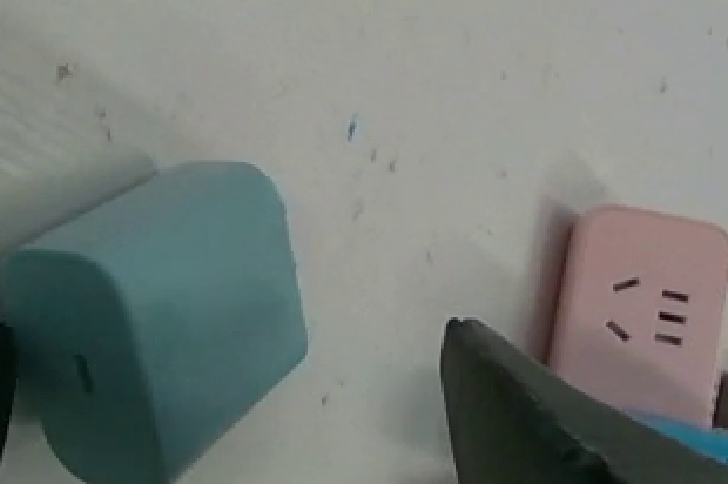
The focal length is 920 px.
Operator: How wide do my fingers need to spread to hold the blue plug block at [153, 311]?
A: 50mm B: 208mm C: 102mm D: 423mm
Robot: A
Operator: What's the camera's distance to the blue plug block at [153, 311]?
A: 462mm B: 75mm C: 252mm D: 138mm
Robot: D
